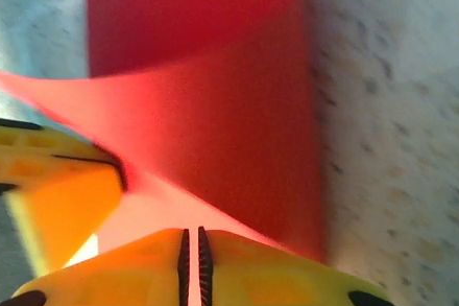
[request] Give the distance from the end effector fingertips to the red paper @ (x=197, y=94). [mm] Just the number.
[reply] 35
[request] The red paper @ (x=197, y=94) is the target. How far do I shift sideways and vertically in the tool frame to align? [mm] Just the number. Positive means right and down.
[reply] 1, -32
